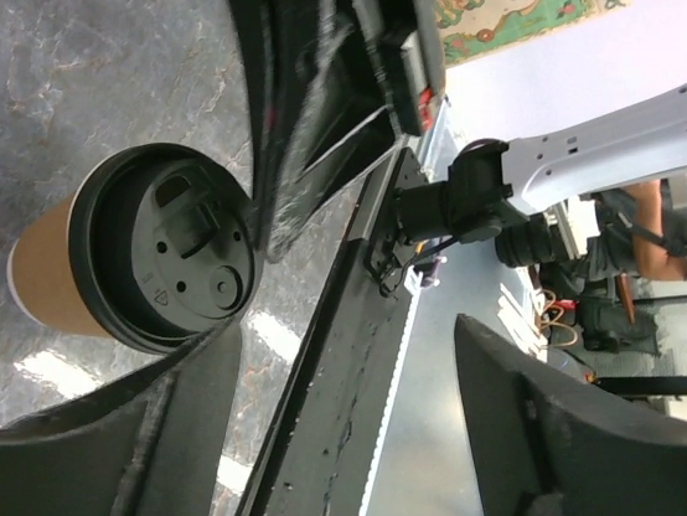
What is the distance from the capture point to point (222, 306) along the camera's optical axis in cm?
20.8

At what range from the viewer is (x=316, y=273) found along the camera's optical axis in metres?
0.44

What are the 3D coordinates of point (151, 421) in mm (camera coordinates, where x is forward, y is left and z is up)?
(82, 32, -28)

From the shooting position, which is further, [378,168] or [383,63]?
[378,168]

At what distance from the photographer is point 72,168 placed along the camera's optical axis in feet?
0.89

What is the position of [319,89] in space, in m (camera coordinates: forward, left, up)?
(0.173, 0.009, 0.059)

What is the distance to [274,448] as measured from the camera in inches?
14.43

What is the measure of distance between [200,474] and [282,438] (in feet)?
0.93

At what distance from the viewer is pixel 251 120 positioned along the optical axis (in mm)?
192

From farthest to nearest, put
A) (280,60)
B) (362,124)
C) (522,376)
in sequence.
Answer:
(362,124), (280,60), (522,376)

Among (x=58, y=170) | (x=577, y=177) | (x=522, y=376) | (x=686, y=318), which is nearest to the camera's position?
(x=522, y=376)

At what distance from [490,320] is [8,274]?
2.309ft

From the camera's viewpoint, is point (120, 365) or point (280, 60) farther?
point (120, 365)

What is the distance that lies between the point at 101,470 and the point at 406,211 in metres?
0.50

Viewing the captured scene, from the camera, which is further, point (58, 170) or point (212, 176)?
point (58, 170)

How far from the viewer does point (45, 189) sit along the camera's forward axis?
0.26 m

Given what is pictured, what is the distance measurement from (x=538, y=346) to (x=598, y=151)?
0.70 m

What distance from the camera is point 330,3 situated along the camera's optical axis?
153 millimetres

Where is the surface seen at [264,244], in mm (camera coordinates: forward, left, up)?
(201, 32, 5)

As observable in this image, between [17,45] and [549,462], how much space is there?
310mm

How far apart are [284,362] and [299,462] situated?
79 millimetres

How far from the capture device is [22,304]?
234mm

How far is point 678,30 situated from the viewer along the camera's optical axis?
60.7 centimetres
